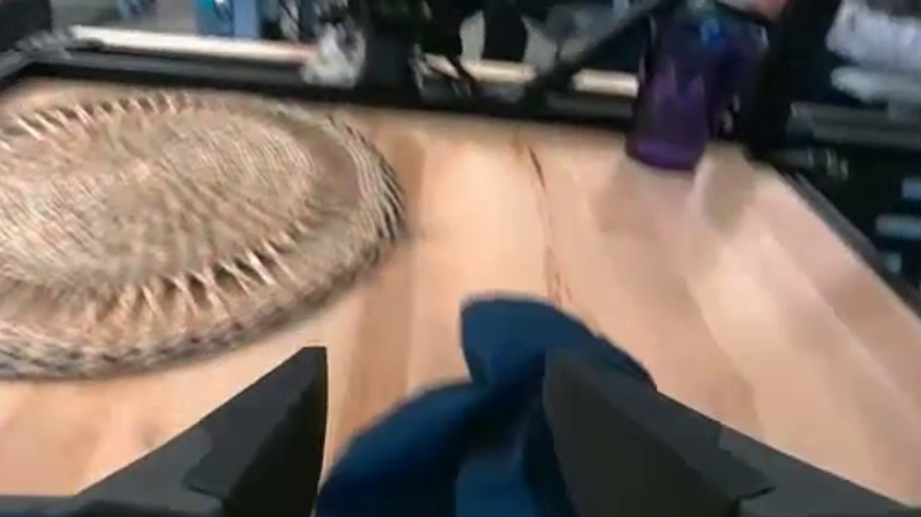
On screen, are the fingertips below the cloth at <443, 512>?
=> No
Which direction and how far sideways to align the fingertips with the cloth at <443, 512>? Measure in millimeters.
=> Right by 14 millimeters
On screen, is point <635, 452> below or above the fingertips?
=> Below
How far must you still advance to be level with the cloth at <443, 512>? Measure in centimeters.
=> 8 centimeters
